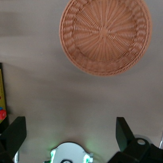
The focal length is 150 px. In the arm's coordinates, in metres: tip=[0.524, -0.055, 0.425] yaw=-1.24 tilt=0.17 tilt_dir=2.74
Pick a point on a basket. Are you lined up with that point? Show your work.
Basket: pixel (106, 28)
Where the gripper would land: (92, 51)
Gap right in the picture ≈ 0.045 m
Gap up in the picture ≈ 0.083 m
Picture right, in the arm's axes = (cos(yaw), sin(yaw)) = (cos(-1.24), sin(-1.24)) = (0.325, -0.946)
Picture up, in the arm's axes = (-sin(yaw), cos(yaw)) = (0.946, 0.325)
Move = gap right × picture right + gap up × picture up = 0.045 × (0.325, -0.946) + 0.083 × (0.946, 0.325) = (0.093, -0.016) m
Goal = tip + move = (0.524, -0.055) + (0.093, -0.016) = (0.617, -0.071) m
Distance to move = √(0.093² + (-0.016)²) = 0.094 m
Lined up (within 0.02 m)? 0.094 ≥ 0.02, so no
